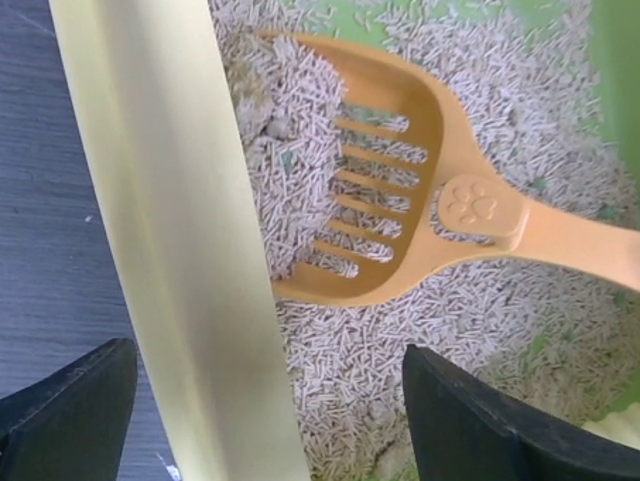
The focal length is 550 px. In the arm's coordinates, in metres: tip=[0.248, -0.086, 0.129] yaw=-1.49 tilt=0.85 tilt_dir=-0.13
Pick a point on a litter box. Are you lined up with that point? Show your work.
Litter box: at (221, 446)
Where the gripper would land if it went straight down: (267, 352)
Offset right in the image ≈ -0.015 m
Offset up in the image ≈ -0.020 m
Image right, in the arm's axes = (cos(yaw), sin(yaw)) = (cos(-1.49), sin(-1.49)) = (0.081, -0.997)
Image up, in the arm's axes = (-sin(yaw), cos(yaw)) = (0.997, 0.081)
Move = offset right × image right + offset up × image up = -0.015 × (0.081, -0.997) + (-0.020) × (0.997, 0.081) = (-0.021, 0.013) m
Goal = tip + move = (0.248, -0.086) + (-0.021, 0.013) = (0.227, -0.073) m
Distance to move = √((-0.021)² + 0.013²) = 0.025 m
Lined up (within 0.02 m)? 0.025 ≥ 0.02, so no
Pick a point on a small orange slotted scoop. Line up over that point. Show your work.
Small orange slotted scoop: at (519, 236)
Where the gripper would land if it went straight down: (267, 352)
Offset right in the image ≈ 0.099 m
Offset up in the image ≈ 0.034 m
Image right, in the arm's axes = (cos(yaw), sin(yaw)) = (cos(-1.49), sin(-1.49)) = (0.081, -0.997)
Image up, in the arm's axes = (-sin(yaw), cos(yaw)) = (0.997, 0.081)
Move = offset right × image right + offset up × image up = 0.099 × (0.081, -0.997) + 0.034 × (0.997, 0.081) = (0.042, -0.096) m
Goal = tip + move = (0.248, -0.086) + (0.042, -0.096) = (0.290, -0.182) m
Distance to move = √(0.042² + (-0.096)²) = 0.105 m
Lined up before moving (within 0.02 m)? 0.105 ≥ 0.02, so no
